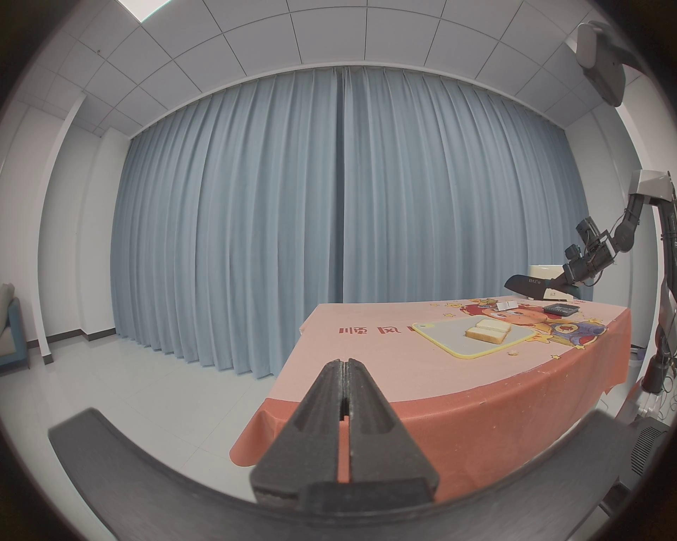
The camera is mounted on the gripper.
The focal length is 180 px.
Relative to the camera, pixel <422, 309> sits at a depth of 60.2 cm.
Pixel <345, 236> lies at roughly 117.9 cm from the camera.
The distance from the camera to pixel <452, 139> is 116.0 cm.
